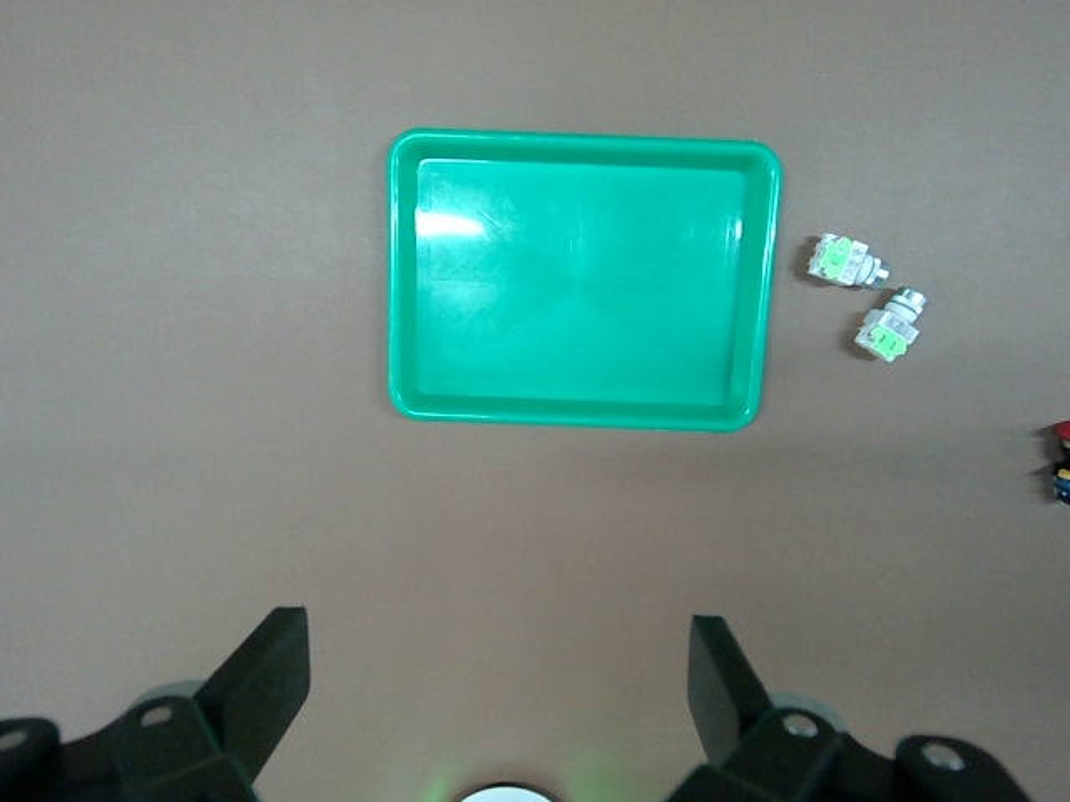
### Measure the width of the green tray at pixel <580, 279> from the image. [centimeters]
roughly 33.5 cm

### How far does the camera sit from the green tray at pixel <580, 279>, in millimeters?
Around 592 mm.

